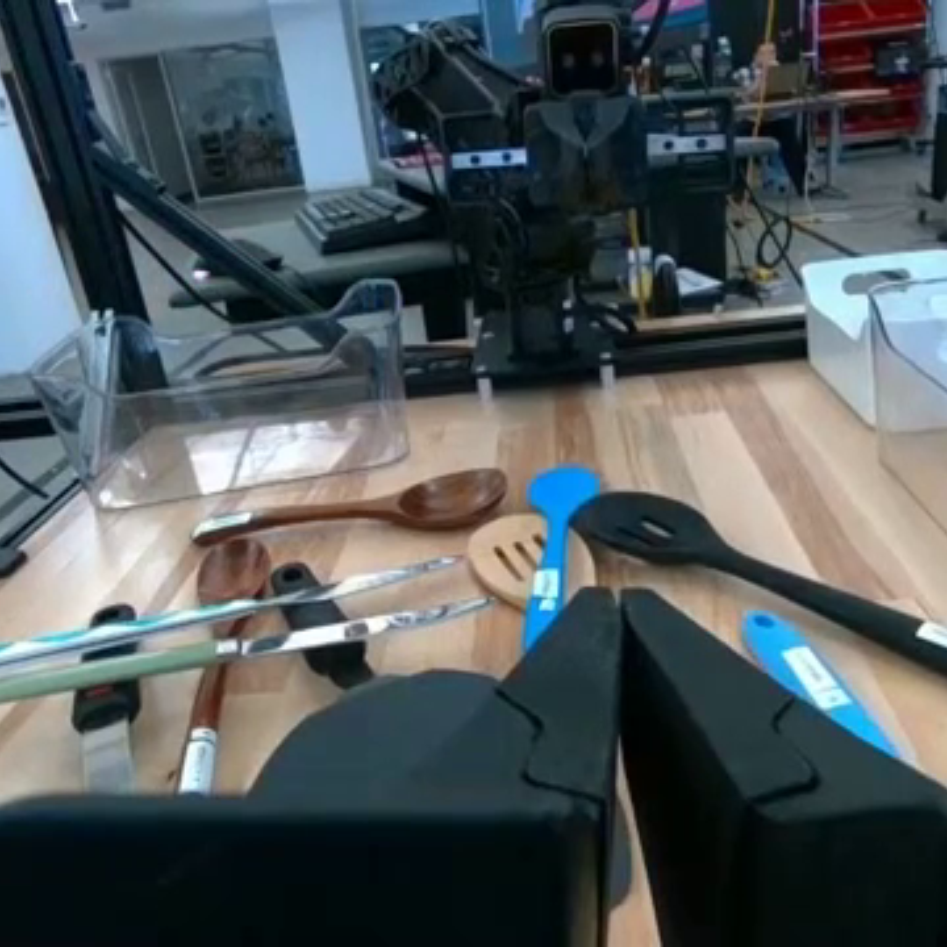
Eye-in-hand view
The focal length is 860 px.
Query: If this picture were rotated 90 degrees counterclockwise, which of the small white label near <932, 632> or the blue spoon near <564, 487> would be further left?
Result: the blue spoon
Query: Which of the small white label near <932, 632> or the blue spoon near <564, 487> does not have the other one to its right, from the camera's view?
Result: the small white label
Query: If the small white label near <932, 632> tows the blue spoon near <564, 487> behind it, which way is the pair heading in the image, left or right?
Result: right
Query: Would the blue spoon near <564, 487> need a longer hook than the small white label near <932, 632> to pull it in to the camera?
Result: yes
